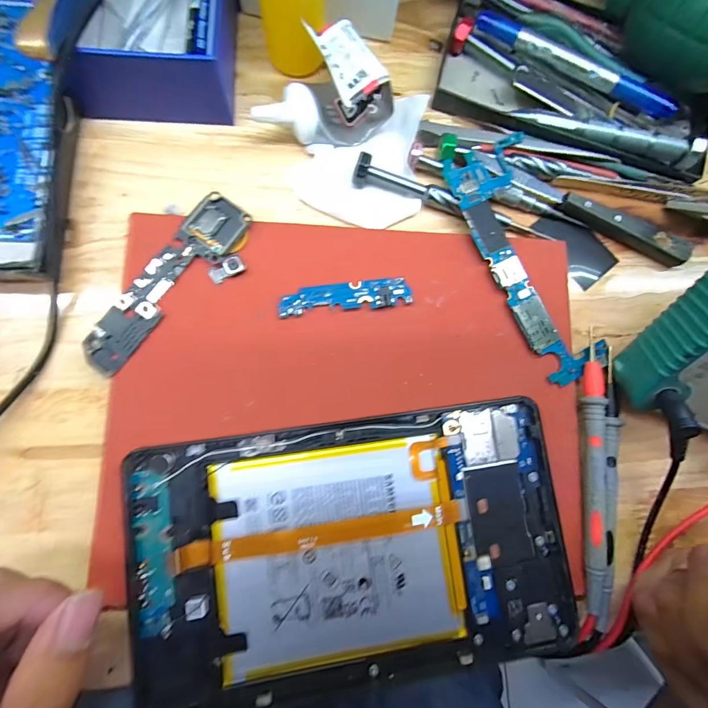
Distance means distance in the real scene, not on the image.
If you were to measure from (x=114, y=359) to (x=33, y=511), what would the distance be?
0.083m

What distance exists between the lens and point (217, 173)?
21.0cm

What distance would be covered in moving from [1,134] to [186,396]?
0.174m

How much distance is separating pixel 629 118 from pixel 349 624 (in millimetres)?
337

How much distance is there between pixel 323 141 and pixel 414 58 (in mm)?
94

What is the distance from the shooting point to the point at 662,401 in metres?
0.177

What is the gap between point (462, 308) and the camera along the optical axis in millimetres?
205

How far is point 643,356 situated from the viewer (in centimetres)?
18.5

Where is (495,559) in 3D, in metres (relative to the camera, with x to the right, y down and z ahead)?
(0.072, 0.104, 0.184)

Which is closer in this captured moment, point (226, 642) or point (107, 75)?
point (226, 642)

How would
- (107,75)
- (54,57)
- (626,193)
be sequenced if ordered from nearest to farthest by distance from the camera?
(54,57) → (107,75) → (626,193)

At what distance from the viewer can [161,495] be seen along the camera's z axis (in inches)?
6.88

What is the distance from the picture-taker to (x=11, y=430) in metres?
0.181

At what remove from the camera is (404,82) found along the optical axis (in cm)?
23.1

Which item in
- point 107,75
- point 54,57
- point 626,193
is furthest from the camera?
point 626,193

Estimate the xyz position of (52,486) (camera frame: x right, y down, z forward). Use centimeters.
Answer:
(-15.0, 6.6, 18.1)

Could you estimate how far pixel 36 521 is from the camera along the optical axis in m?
0.178

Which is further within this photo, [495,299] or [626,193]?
[626,193]

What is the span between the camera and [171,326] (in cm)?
18.7

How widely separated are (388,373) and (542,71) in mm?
215

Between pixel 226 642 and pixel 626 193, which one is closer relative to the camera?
pixel 226 642

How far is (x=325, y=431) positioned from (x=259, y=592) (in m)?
0.080

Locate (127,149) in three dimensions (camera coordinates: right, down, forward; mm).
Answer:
(-127, -115, 205)
